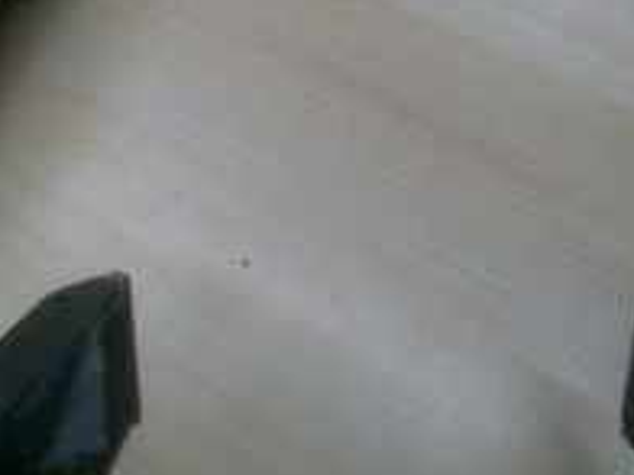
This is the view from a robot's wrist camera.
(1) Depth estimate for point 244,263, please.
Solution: Approx. 136 mm.
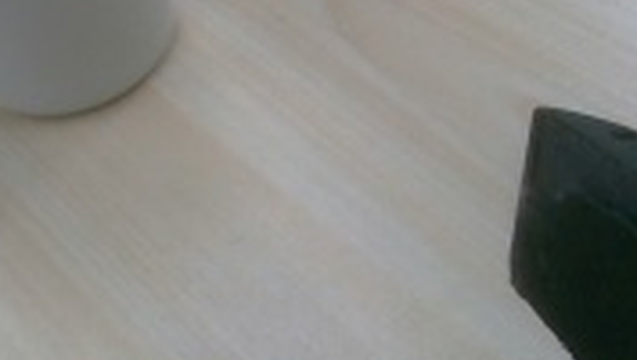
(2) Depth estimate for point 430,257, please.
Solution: Approx. 202 mm.
